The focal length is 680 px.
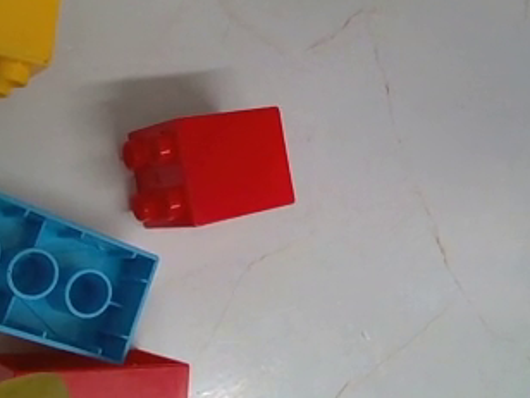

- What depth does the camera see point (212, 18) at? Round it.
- It's about 24 cm away.
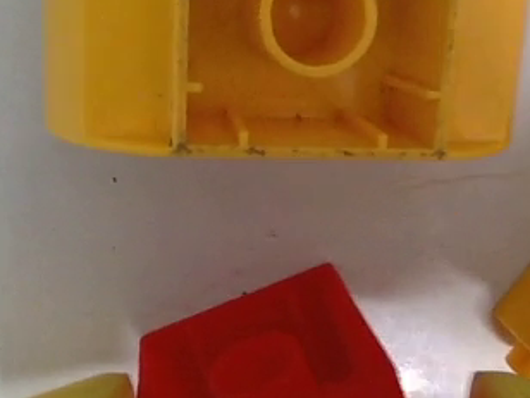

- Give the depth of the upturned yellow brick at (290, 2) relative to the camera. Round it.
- Around 8 cm.
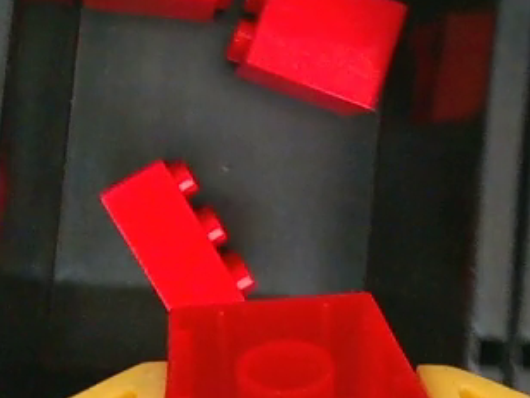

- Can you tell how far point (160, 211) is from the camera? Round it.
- Its depth is about 18 cm.
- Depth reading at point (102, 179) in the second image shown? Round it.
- Its depth is about 10 cm.
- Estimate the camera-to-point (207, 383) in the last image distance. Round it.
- Its depth is about 7 cm.
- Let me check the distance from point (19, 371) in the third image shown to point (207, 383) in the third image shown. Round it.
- Estimated: 12 cm.
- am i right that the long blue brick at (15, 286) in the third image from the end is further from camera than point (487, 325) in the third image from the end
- Nope
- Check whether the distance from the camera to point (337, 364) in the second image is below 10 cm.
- Yep
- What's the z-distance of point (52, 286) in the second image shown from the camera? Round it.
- About 10 cm.
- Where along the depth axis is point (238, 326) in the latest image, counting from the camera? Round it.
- About 8 cm.
